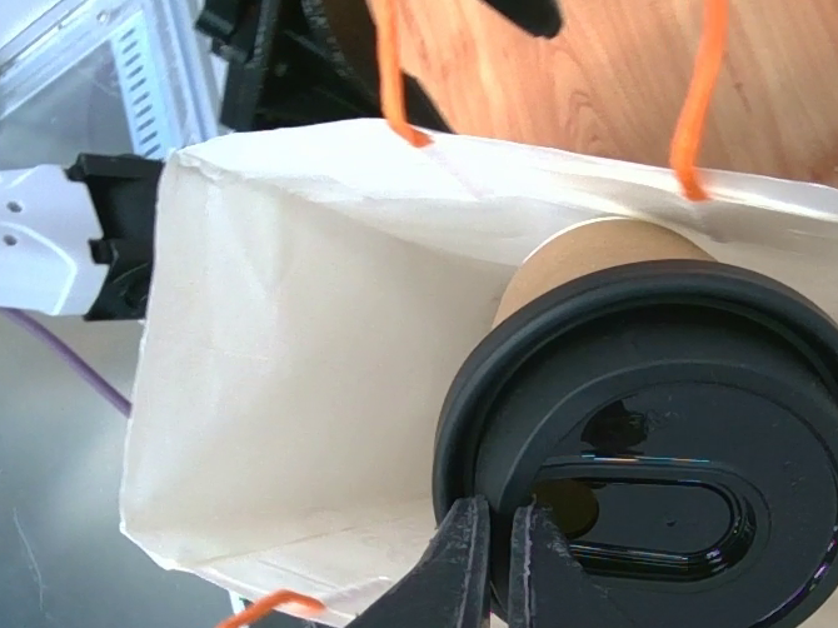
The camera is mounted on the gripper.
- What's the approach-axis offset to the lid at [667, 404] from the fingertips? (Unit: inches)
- 0.2 in
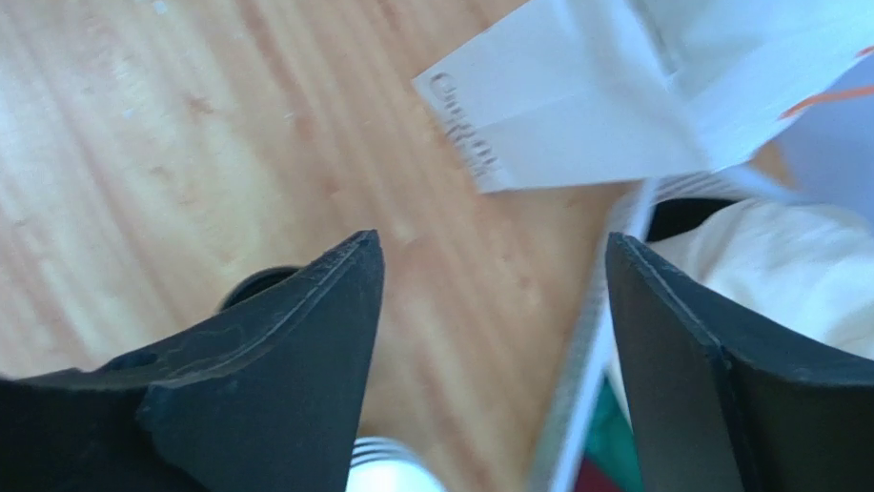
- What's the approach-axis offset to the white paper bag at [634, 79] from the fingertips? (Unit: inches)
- 5.3 in
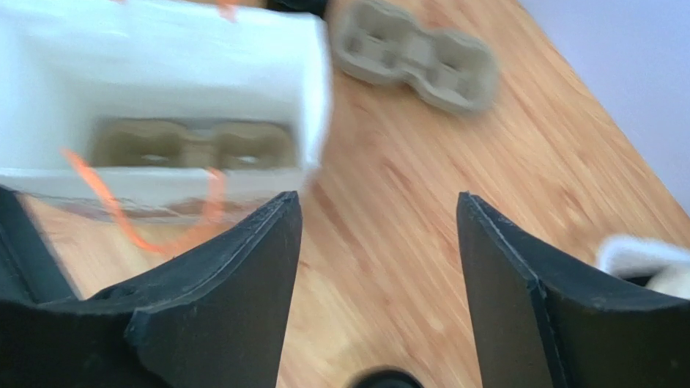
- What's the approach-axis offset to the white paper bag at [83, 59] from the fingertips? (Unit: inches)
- 8.9 in
